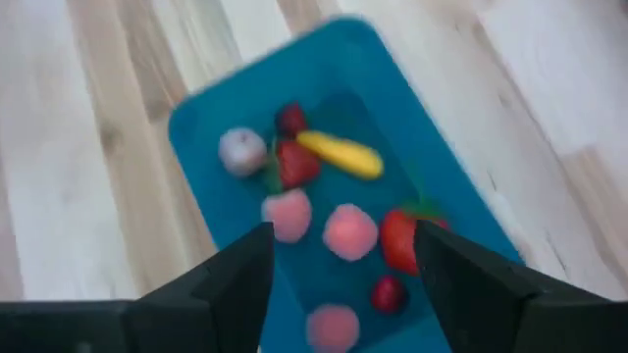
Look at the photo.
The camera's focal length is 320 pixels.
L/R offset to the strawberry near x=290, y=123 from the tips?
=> Left 27 mm
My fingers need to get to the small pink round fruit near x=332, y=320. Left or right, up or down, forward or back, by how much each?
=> Left 0 mm, down 88 mm, forward 50 mm
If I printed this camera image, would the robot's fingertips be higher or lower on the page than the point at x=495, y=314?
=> Higher
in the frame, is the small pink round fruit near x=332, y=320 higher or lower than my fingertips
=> Lower
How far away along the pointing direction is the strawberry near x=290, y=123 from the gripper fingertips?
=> 121 mm
